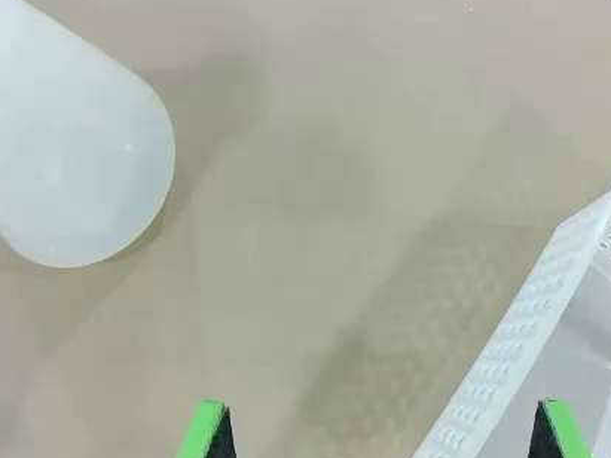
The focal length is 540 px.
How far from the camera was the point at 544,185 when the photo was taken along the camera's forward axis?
0.284m

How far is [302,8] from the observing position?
0.296 m

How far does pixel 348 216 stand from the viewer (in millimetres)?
273

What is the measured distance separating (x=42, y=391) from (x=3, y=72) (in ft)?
0.574

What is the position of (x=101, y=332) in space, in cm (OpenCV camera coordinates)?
(-10.2, 5.0, 25.4)

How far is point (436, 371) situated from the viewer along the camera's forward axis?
26.0 cm

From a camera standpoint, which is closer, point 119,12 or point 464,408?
point 464,408

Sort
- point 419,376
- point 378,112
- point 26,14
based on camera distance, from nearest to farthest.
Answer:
point 26,14 → point 419,376 → point 378,112

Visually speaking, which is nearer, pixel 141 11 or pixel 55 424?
pixel 55 424

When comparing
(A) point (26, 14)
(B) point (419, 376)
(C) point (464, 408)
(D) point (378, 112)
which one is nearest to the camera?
(A) point (26, 14)

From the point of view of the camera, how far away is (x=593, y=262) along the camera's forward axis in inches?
10.96

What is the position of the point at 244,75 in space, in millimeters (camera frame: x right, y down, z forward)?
(-34, -83, 285)

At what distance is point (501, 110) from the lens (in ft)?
0.956

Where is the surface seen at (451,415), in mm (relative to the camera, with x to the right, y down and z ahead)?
(67, 88, 238)

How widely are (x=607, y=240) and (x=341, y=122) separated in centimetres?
15.9

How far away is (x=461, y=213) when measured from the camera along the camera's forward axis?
0.277 m

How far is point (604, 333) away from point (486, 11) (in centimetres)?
20.7

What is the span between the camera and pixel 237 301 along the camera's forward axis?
26.2 cm

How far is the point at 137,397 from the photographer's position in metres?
0.249

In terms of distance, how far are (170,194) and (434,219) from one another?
137 mm

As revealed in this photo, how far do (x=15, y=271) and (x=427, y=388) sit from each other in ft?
0.727

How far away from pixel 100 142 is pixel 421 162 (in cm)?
16.4
